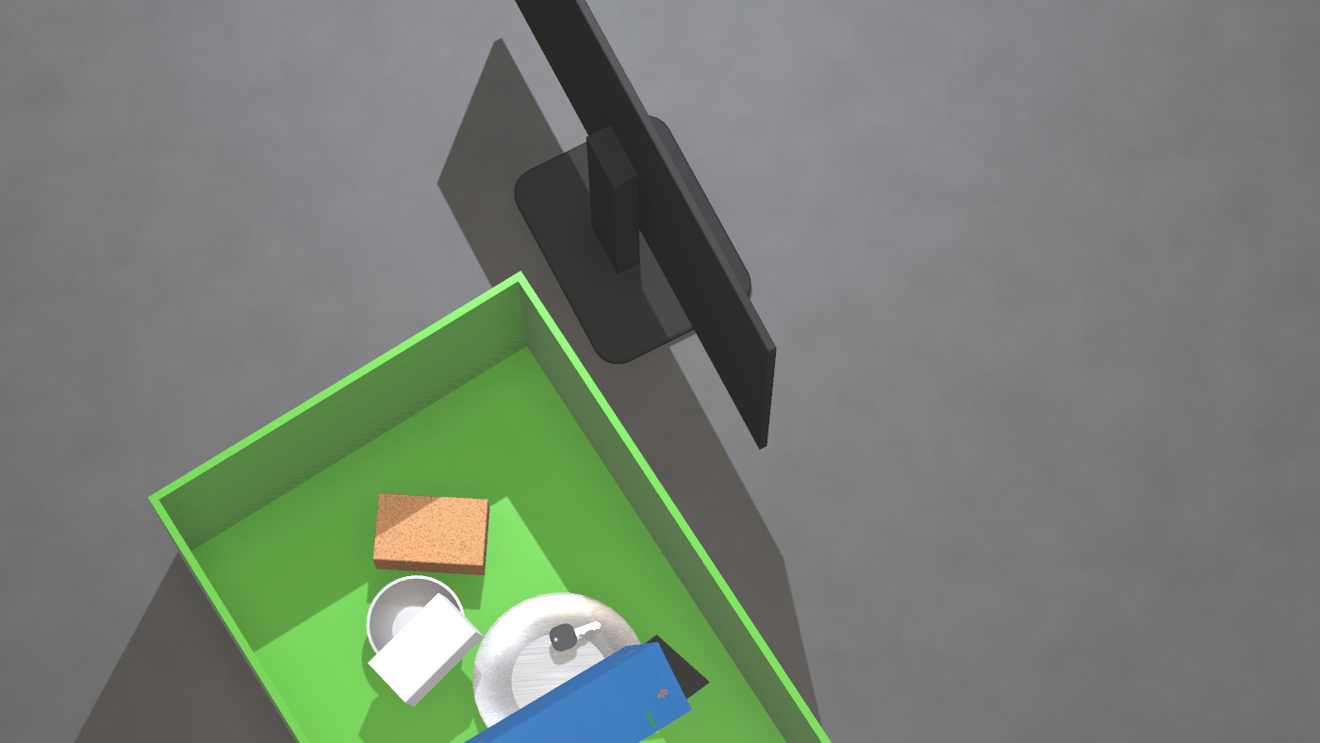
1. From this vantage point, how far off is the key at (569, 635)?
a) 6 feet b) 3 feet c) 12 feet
c) 12 feet
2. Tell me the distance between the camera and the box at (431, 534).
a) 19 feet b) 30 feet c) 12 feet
c) 12 feet
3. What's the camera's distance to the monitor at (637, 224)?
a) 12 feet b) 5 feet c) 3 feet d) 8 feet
a) 12 feet
